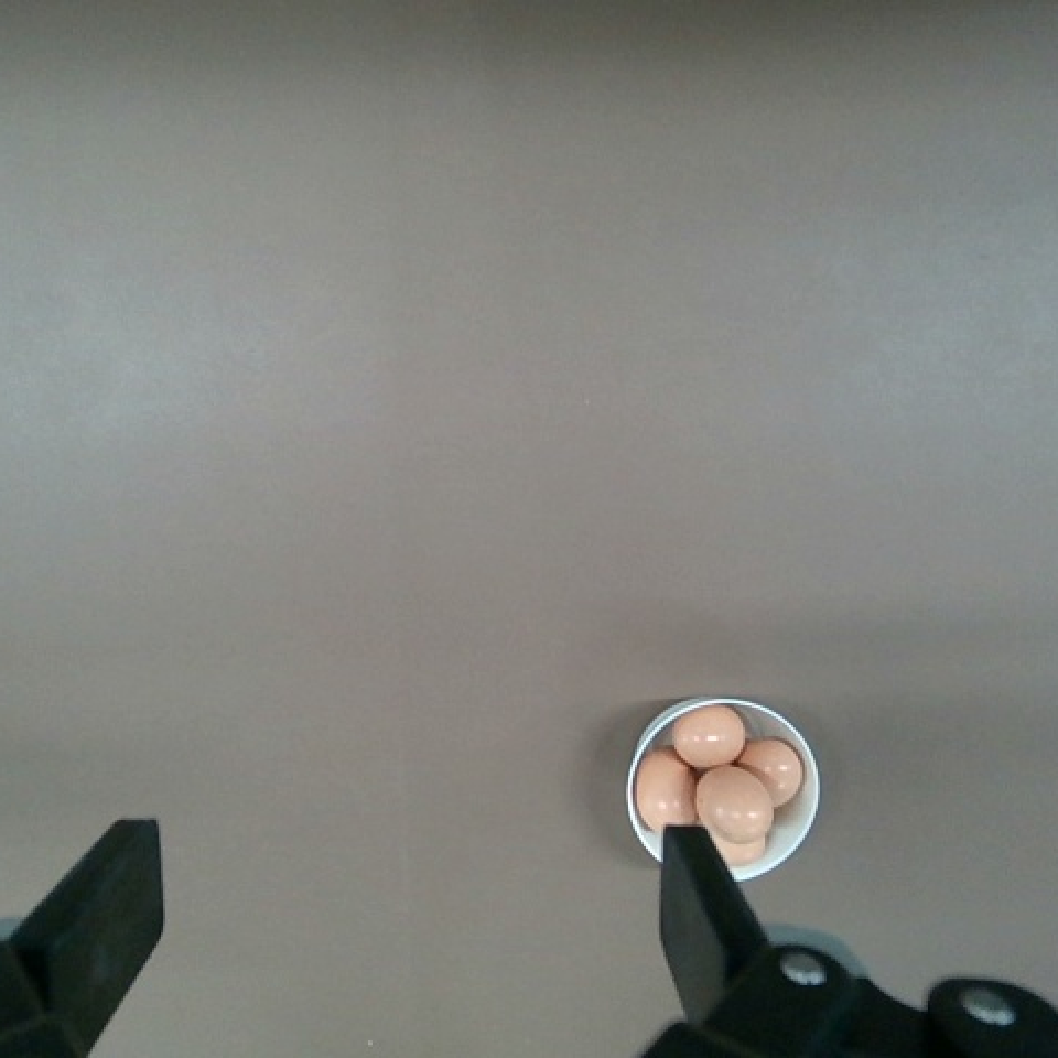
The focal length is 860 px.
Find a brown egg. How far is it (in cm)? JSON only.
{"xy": [662, 776], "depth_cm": 52.8}
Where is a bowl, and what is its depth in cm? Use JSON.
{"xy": [794, 816], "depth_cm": 52.9}
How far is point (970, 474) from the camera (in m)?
0.542
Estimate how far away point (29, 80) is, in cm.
53.3
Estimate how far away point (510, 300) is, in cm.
53.9
